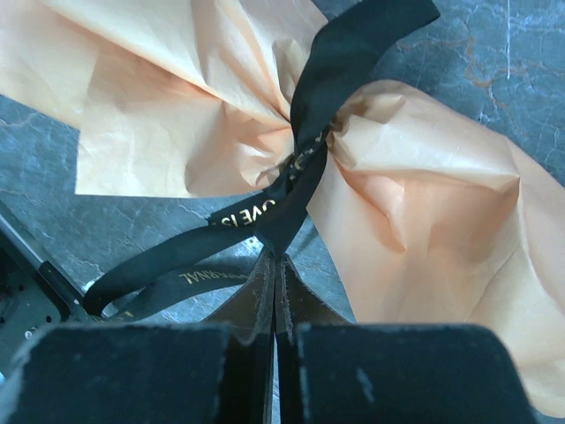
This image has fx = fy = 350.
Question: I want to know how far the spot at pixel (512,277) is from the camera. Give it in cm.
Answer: About 12.9 centimetres

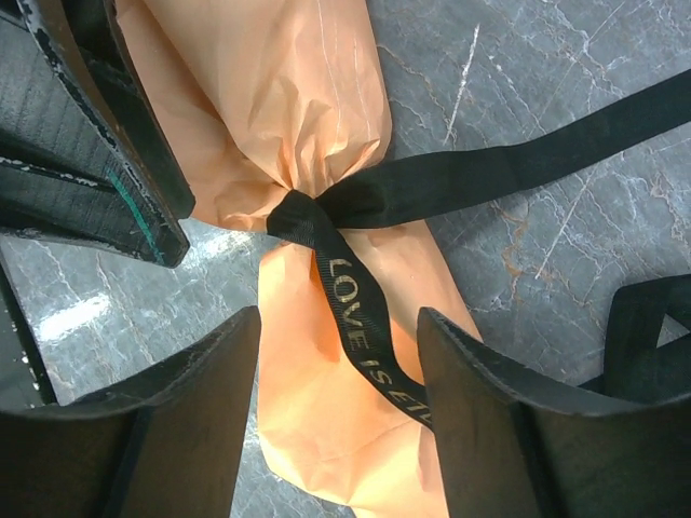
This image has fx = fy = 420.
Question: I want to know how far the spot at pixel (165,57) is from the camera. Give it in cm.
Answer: About 19.2 centimetres

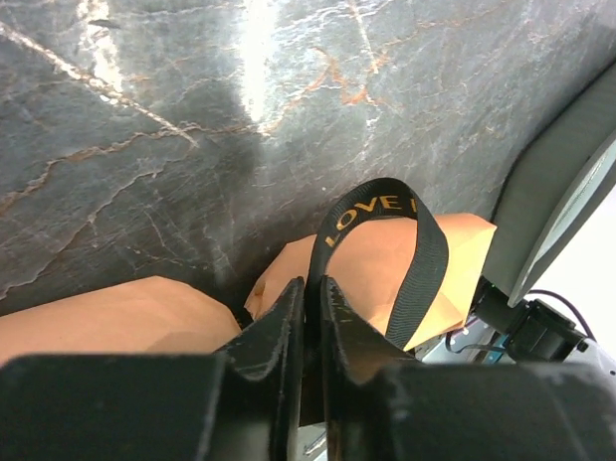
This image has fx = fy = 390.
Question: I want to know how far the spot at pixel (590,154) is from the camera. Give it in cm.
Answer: About 33.8 centimetres

